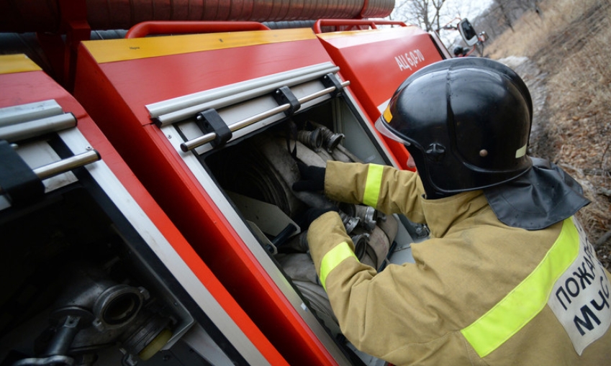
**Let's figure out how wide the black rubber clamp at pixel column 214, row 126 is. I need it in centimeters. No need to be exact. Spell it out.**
Five centimetres.

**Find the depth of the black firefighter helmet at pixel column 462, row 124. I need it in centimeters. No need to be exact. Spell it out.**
Eighty-four centimetres.

